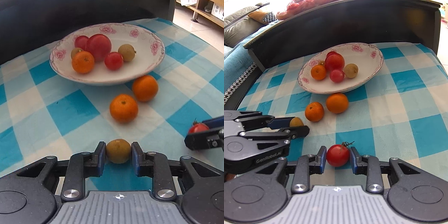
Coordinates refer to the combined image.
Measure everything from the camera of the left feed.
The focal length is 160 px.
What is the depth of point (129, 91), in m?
0.22
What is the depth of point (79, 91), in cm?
22.0
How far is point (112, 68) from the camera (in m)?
0.23
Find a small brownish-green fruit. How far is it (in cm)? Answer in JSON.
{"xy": [118, 150], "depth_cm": 13.9}
